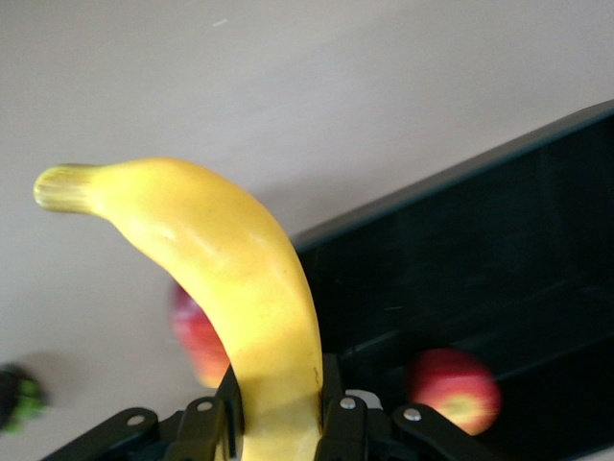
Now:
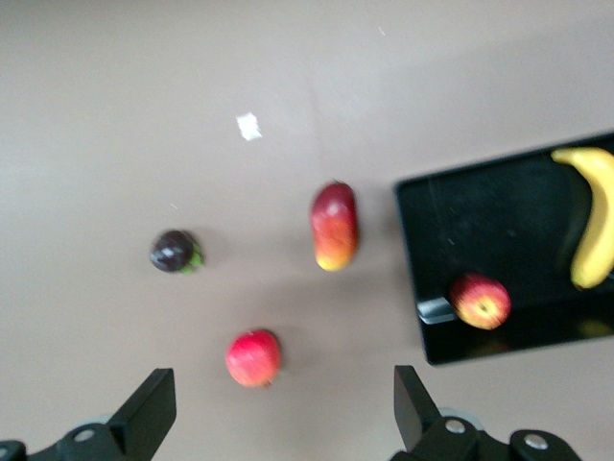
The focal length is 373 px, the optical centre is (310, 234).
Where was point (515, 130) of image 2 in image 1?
[450, 130]
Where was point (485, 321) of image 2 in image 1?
[466, 425]
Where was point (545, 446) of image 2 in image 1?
on the gripper
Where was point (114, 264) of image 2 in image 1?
out of view
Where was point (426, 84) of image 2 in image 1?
[304, 89]
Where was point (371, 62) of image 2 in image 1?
[214, 72]
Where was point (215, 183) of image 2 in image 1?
[36, 290]
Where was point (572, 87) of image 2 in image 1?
[519, 53]
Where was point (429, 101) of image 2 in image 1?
[314, 112]
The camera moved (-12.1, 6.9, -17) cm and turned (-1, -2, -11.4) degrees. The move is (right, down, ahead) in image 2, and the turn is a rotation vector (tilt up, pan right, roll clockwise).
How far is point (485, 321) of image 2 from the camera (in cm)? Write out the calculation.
Match in image 1: (466, 425)
Lens distortion: small
Corrected for the turn = (466, 425) rotated by (1, 2, 11.4) degrees = (439, 448)
Parallax in y = 448 - 321 = 127 px
Pixels from centre = 448 - 234 = 214 px
Depth = (focal length × move down - pixels from centre × move ahead) / parallax = (373 × 6.9 - 214 × (-17)) / 127 = (2573.7 - (-3638)) / 127 = 6211.7 / 127 = 48.9 cm
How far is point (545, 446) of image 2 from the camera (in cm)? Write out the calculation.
Match in image 1: it moves with the camera, so can't triangulate
Depth ≈ 9.3 cm
